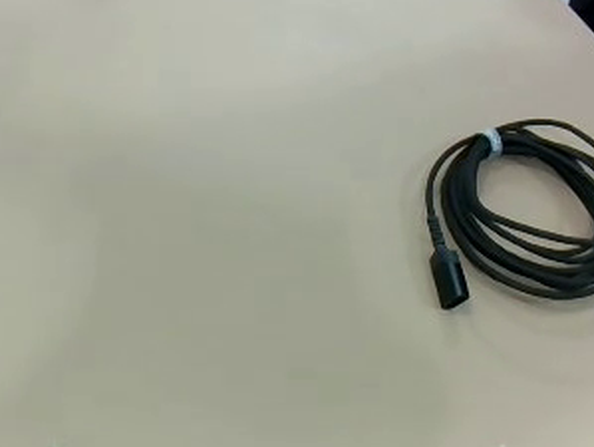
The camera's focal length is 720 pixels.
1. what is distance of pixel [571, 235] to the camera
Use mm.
444 millimetres.
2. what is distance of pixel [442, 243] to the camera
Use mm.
403 millimetres.
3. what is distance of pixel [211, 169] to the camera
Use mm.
424 millimetres.
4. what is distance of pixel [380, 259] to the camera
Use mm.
406 millimetres.
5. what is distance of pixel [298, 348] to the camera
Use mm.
364 millimetres.
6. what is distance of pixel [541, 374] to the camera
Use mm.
380 millimetres.
